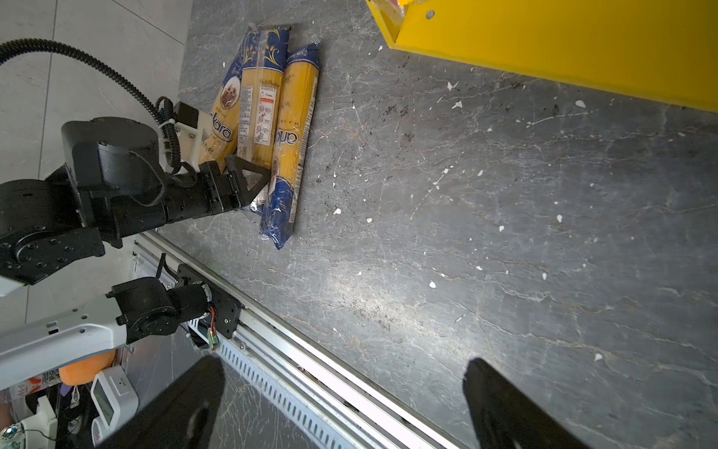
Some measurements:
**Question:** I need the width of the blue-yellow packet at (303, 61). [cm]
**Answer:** 5.0 cm wide.

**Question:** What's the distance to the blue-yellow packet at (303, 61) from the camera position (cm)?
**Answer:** Maybe 36.6 cm.

